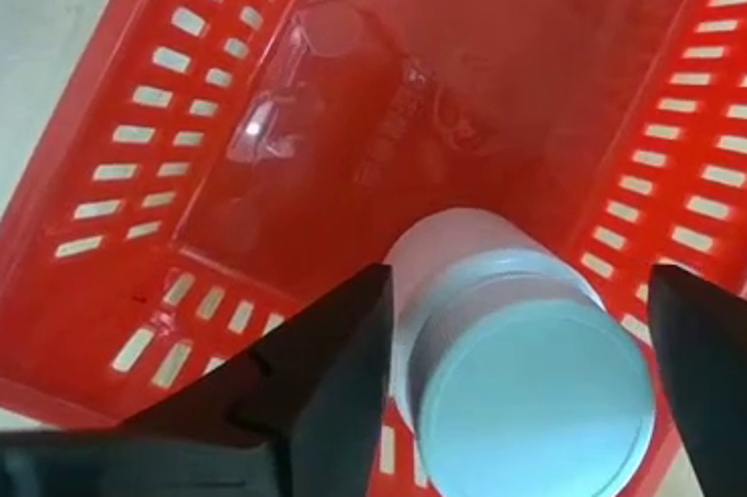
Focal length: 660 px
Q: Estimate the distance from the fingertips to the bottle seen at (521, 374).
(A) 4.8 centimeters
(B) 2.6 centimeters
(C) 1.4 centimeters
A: C
